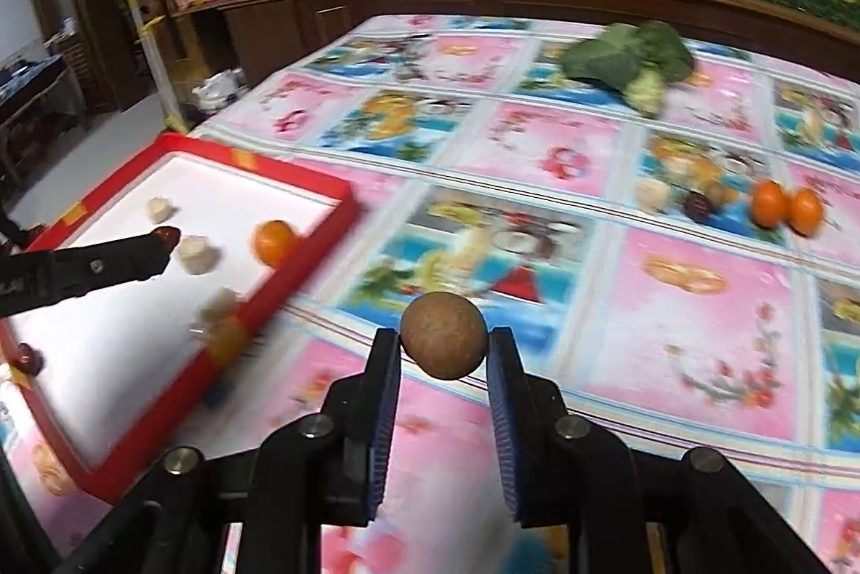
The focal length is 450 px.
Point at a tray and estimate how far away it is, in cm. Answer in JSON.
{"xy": [127, 369], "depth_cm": 21.1}
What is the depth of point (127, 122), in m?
2.560
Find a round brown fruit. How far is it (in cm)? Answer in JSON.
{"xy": [443, 327], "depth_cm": 11.1}
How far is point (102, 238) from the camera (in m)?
0.305
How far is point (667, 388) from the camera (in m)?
0.183
